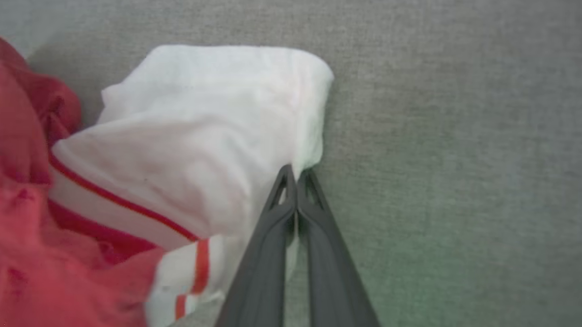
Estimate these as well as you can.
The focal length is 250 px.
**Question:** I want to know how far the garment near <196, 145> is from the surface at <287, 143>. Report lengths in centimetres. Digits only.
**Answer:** 4.1

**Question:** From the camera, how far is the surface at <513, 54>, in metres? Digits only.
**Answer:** 0.091

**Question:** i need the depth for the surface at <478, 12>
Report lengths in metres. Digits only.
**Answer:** 0.093

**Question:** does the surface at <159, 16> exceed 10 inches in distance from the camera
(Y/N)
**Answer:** N

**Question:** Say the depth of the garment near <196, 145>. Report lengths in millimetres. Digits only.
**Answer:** 110

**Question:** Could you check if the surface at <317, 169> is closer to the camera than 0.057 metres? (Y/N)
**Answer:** N

